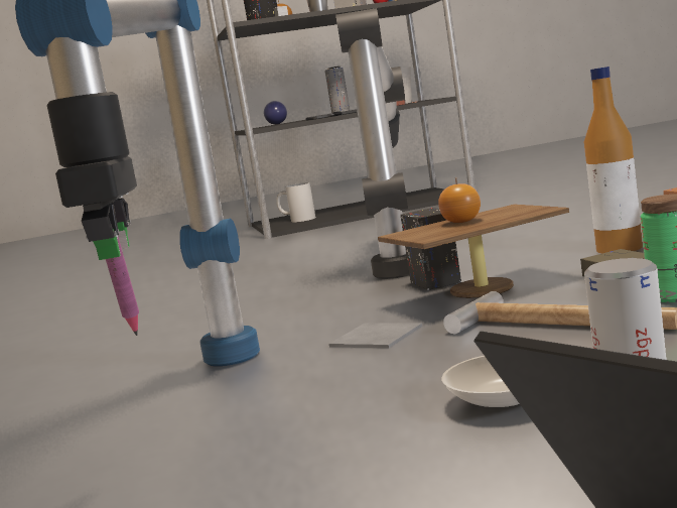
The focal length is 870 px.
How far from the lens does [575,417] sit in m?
0.498

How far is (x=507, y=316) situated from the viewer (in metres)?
1.102

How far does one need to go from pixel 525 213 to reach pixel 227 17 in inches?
44.90

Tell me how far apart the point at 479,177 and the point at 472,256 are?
157.6 cm

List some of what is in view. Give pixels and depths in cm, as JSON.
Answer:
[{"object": "marker", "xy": [124, 289], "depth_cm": 82.6}, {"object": "bottle", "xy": [611, 172], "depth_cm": 138.0}, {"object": "jar", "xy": [670, 245], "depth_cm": 106.2}]

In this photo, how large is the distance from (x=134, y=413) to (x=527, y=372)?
24.91 inches

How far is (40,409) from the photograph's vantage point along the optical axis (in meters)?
1.090

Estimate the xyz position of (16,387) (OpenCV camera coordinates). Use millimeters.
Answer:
(-444, 184, 1214)

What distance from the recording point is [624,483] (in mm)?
524

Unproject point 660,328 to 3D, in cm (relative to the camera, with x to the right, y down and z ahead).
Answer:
(29.9, 6.9, 79.3)

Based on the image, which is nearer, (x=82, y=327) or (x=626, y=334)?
(x=626, y=334)

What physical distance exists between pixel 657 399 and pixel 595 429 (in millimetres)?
74

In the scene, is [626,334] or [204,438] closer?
[626,334]

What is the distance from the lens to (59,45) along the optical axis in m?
0.770

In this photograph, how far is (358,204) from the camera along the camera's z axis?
8.412ft

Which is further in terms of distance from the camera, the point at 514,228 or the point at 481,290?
the point at 514,228

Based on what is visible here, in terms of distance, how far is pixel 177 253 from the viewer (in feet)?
7.382

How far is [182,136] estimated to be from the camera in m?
1.114
